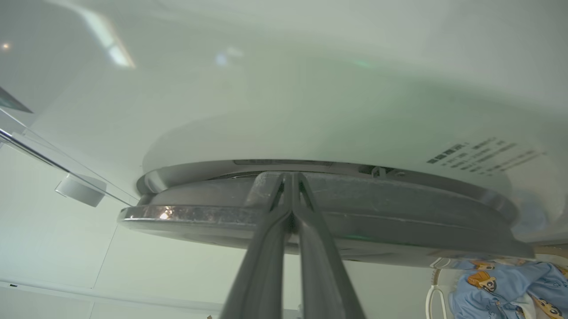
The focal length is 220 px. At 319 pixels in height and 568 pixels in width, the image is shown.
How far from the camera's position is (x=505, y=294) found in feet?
1.049

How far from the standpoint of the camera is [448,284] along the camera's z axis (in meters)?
0.398

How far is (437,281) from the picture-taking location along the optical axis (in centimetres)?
41.9

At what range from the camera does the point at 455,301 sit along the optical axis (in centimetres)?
36.4

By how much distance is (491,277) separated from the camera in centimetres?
34.2
